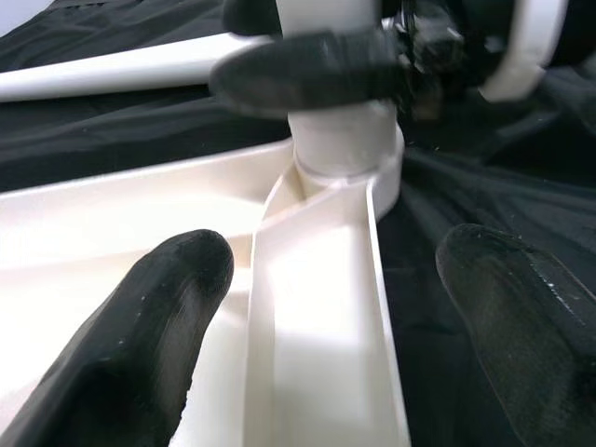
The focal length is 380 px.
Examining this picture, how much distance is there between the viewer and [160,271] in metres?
0.072

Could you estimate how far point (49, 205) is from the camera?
201 mm

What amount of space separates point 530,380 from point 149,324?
0.066m

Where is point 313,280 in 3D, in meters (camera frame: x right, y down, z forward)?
(0.005, 0.025, 0.157)

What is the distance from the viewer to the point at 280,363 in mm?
140

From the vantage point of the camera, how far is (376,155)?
0.162m

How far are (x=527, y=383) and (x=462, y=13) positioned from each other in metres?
0.094

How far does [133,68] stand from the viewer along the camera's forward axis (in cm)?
27.5

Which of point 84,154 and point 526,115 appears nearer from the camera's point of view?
point 526,115

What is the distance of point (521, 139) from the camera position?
0.185 metres

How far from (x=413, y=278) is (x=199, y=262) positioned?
0.101 m

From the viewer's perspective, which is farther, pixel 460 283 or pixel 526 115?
pixel 526 115

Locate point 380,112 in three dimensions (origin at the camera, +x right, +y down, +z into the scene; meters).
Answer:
(0.031, -0.042, 0.146)

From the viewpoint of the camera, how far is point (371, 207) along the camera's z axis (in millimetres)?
161

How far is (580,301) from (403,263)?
99mm

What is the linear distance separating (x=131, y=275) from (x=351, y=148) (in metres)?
0.109

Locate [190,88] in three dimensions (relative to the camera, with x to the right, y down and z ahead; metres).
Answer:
(-0.084, -0.100, 0.284)

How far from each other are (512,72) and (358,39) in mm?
46

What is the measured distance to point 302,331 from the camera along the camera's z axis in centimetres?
14.6

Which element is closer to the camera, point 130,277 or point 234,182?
point 130,277

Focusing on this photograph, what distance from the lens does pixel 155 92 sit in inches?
11.28

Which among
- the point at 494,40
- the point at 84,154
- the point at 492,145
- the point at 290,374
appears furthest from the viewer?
the point at 84,154

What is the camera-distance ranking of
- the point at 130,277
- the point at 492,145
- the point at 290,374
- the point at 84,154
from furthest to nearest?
1. the point at 84,154
2. the point at 492,145
3. the point at 290,374
4. the point at 130,277
